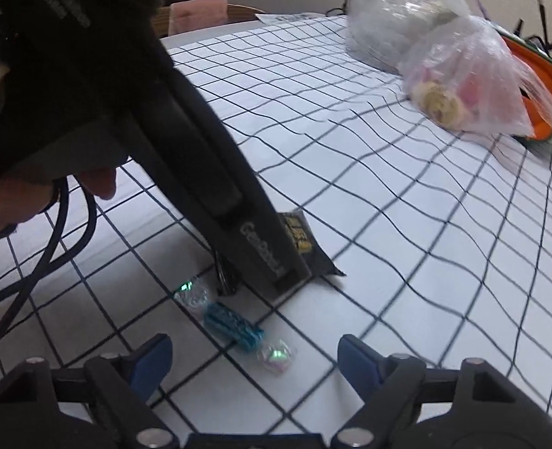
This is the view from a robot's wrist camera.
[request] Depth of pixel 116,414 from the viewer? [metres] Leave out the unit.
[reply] 0.056
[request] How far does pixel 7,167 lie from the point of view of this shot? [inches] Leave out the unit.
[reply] 3.5
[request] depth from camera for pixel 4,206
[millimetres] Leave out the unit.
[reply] 98
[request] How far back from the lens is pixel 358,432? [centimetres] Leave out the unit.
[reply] 5.5
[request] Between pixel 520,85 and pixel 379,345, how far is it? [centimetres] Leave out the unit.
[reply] 35.8
